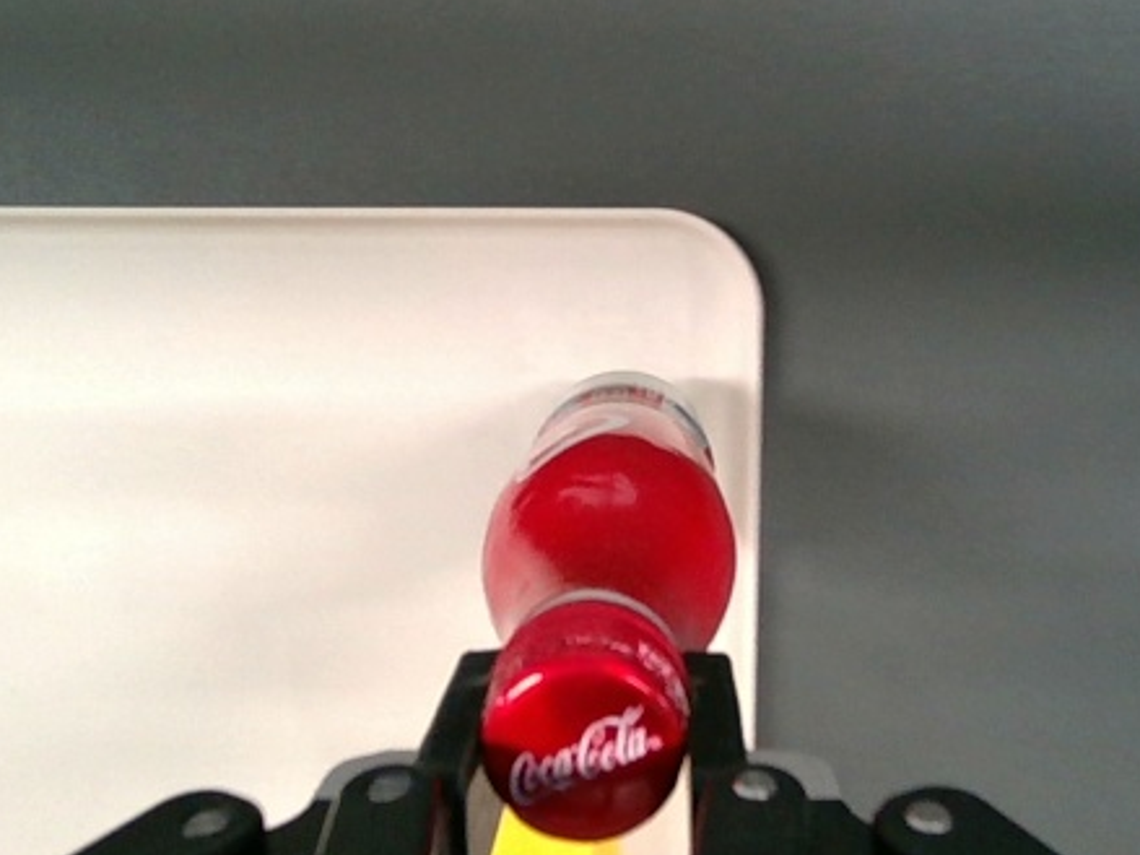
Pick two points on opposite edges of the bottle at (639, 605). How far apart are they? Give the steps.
Actual span ≈ 4.3 cm
Edge pixels: (489, 605), (725, 605)
Span in pixels = 725 - 489 = 236 px
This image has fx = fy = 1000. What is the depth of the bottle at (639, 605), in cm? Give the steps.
Distance = focal length × actual span / span in pixels = 1000 × 4.3 / 236 = 18.2 cm
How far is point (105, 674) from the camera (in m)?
0.355
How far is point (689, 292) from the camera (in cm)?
33.5
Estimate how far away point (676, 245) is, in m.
0.335
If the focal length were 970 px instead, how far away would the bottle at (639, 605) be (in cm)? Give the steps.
Distance = focal length × actual span / span in pixels = 970 × 4.3 / 236 = 17.7 cm
